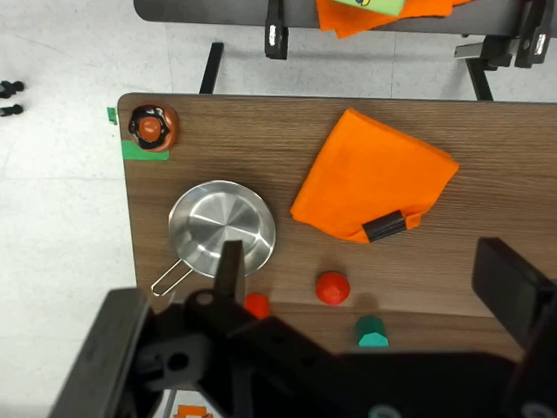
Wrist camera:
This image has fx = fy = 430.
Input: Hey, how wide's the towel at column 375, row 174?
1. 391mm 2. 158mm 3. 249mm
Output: 2
